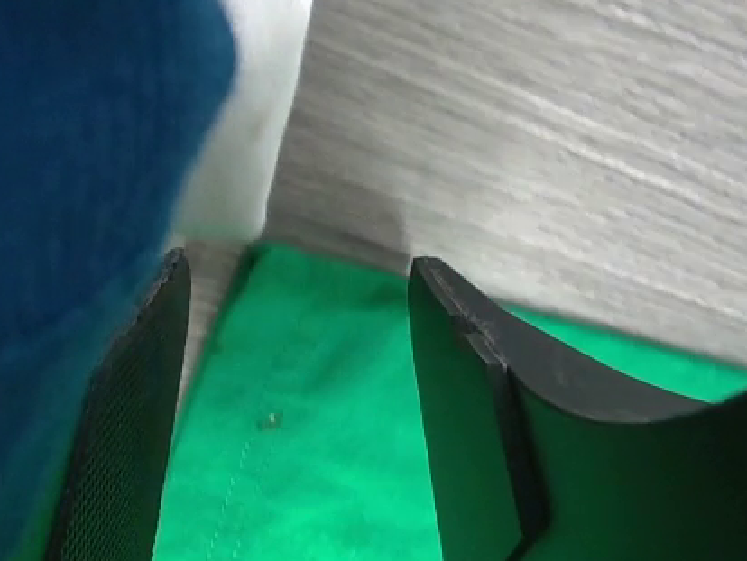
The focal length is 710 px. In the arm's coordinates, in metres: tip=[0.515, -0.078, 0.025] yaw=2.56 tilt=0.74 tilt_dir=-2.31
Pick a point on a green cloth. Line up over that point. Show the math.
Green cloth: at (296, 498)
Spot straight below the gripper: (300, 263)
Gap right in the image ≈ 0.000 m
Gap up in the image ≈ -0.059 m
Image right, in the arm's axes = (cos(yaw), sin(yaw)) = (cos(2.56), sin(2.56)) = (-0.836, 0.549)
Image up, in the arm's axes = (-sin(yaw), cos(yaw)) = (-0.549, -0.836)
Move = gap right × image right + gap up × image up = 0.000 × (-0.836, 0.549) + (-0.059) × (-0.549, -0.836) = (0.032, 0.049) m
Target = tip + move = (0.515, -0.078) + (0.032, 0.049) = (0.547, -0.029) m
Length of the move = √(0.032² + 0.049²) = 0.059 m
Lined up already (within 0.02 m)? 0.059 ≥ 0.02, so no
